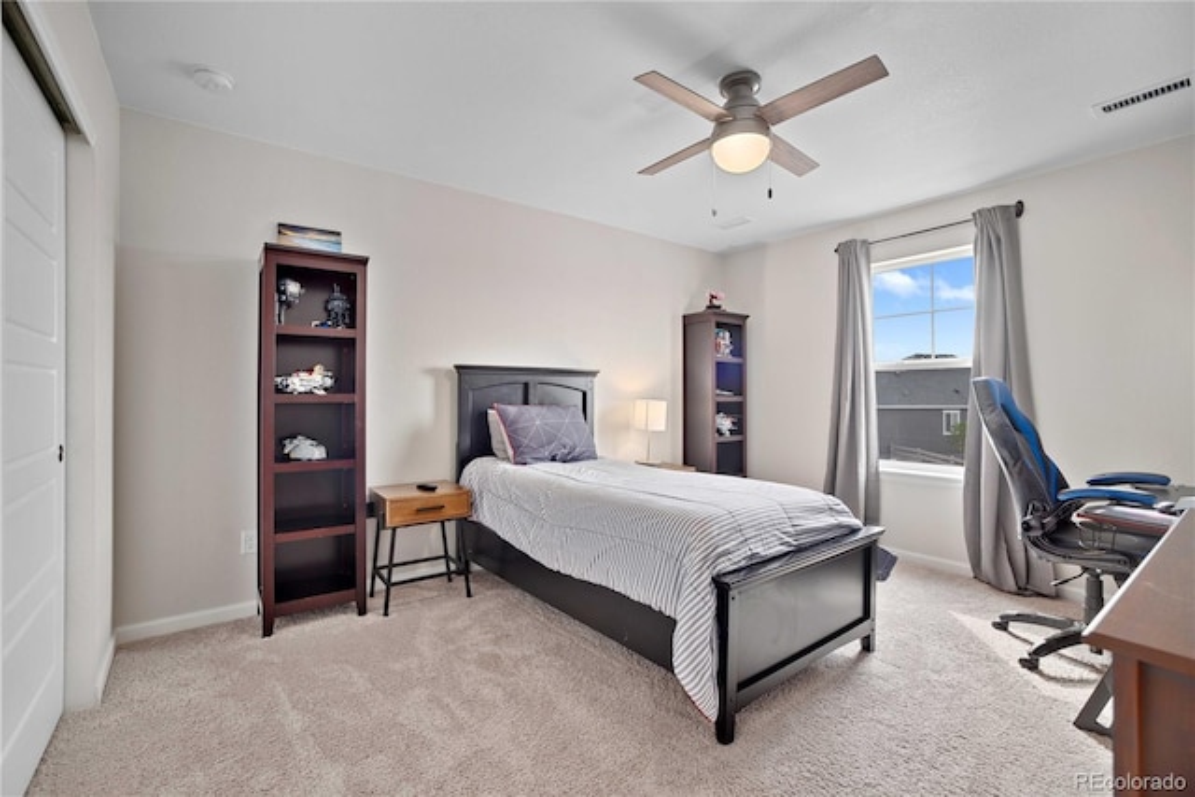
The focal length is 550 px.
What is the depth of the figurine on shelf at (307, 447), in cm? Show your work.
Opposite edges: (281, 450), (327, 450)
Physical span: about 24.2 cm
Span in the image = 327 - 281 = 46 px
Distance from the camera = focal length * physical span / span in the image = 550 * 24.2 / 46 = 289.3 cm
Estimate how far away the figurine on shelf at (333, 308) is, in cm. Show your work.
Opposite edges: (334, 283), (334, 328)
Physical span: about 25.0 cm
Span in the image = 328 - 283 = 45 px
Distance from the camera = focal length * physical span / span in the image = 550 * 25.0 / 45 = 305.6 cm
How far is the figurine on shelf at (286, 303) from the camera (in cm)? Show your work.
Opposite edges: (286, 277), (283, 324)
Physical span: about 25.2 cm
Span in the image = sqrt((286 - 283)^2 + (324 - 277)^2) = 47 px
Distance from the camera = focal length * physical span / span in the image = 550 * 25.2 / 47 = 294.9 cm
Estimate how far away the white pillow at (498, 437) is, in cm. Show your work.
Opposite edges: (489, 407), (507, 461)
Physical span: about 38.0 cm
Span in the image = sqrt((507 - 489)^2 + (461 - 407)^2) = 57 px
Distance from the camera = focal length * physical span / span in the image = 550 * 38.0 / 57 = 366.7 cm
